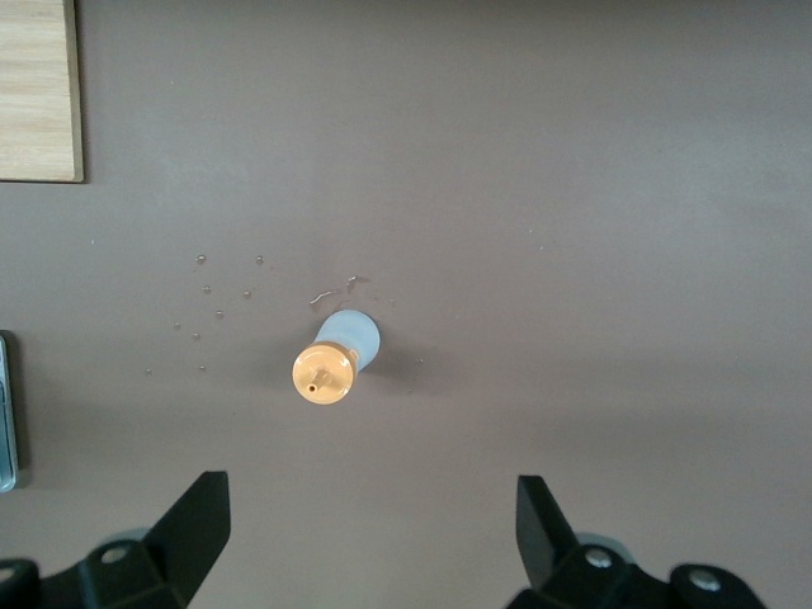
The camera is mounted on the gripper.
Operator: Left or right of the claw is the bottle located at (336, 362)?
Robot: Left, that's it.
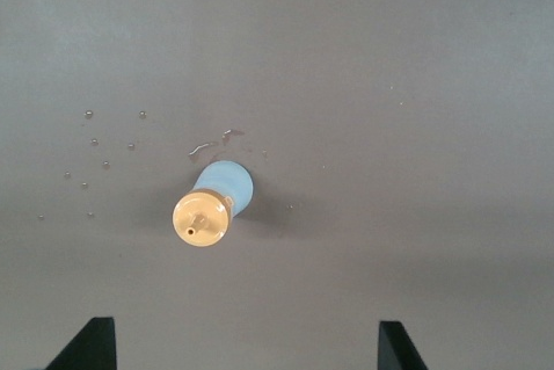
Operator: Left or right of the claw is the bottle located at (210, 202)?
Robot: Left, that's it.
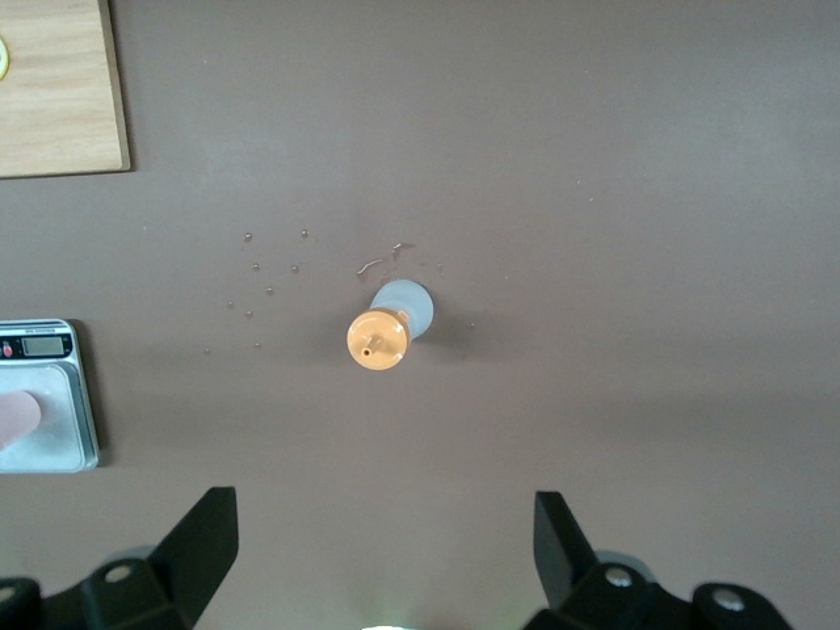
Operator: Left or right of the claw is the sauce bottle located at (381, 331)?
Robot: Left, that's it.
